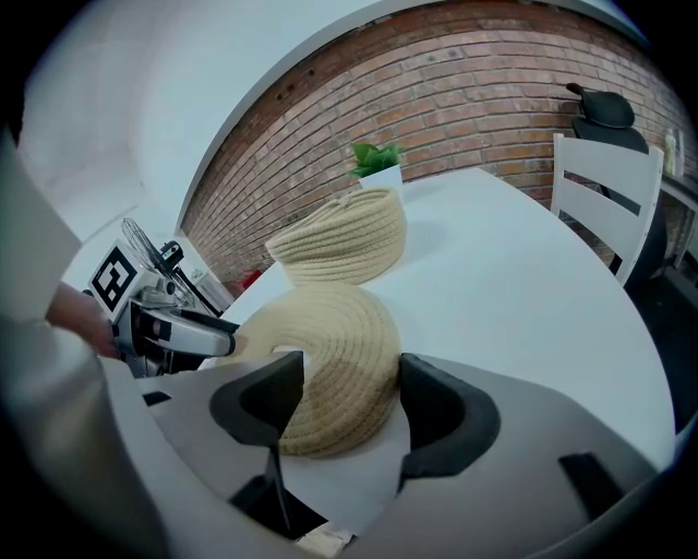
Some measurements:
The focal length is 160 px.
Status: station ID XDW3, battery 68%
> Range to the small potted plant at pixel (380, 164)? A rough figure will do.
34 cm
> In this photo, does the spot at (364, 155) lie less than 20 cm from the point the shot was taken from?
no
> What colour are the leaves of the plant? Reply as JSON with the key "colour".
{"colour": "green"}
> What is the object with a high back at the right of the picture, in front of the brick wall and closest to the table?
It is a white chair.
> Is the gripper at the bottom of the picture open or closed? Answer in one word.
Open
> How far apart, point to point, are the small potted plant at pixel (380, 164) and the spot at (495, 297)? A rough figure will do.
36 cm
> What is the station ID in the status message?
The station ID is XDW3.
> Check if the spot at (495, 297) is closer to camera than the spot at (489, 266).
yes
